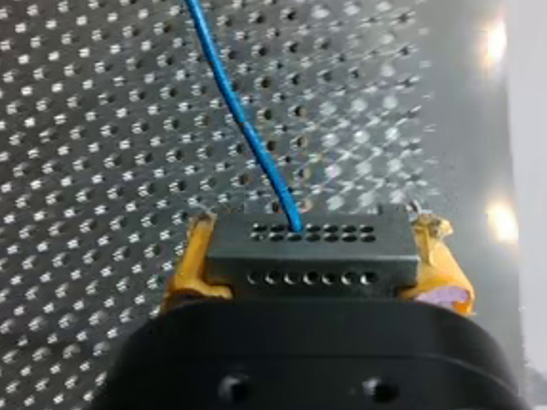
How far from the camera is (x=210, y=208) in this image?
38.8 cm

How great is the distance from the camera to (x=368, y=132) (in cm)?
37.4

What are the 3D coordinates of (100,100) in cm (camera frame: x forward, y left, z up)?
(39.7, 11.6, 7.0)

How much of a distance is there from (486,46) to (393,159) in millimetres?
95

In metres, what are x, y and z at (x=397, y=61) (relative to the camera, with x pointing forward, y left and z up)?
(0.374, -0.081, 0.094)

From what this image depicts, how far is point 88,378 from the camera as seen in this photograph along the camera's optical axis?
40.1 centimetres

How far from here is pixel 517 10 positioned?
37.5 centimetres

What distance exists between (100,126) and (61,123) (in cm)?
2.7

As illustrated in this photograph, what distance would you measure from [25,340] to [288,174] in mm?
213

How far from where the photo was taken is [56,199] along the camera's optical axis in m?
0.405

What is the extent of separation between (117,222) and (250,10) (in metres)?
0.168

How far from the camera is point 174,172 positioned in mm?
392

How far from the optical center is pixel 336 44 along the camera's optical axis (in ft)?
1.240

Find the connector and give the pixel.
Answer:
(309, 246)

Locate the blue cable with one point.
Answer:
(237, 113)

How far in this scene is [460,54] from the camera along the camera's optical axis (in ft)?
1.217
